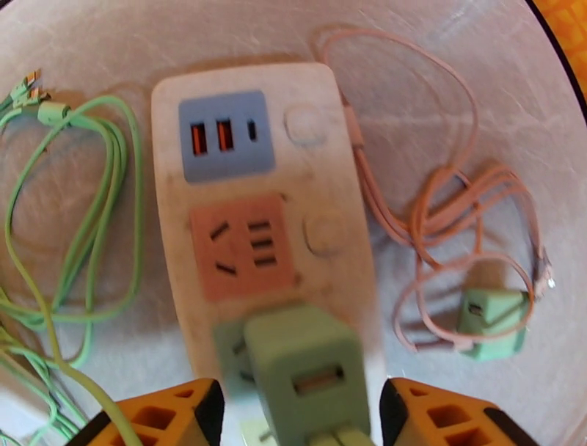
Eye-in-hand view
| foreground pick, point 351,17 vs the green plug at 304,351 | the green plug at 304,351 |
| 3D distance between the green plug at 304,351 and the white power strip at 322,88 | 100mm |
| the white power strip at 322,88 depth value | 116mm |
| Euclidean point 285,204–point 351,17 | 139mm |
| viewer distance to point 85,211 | 122mm |
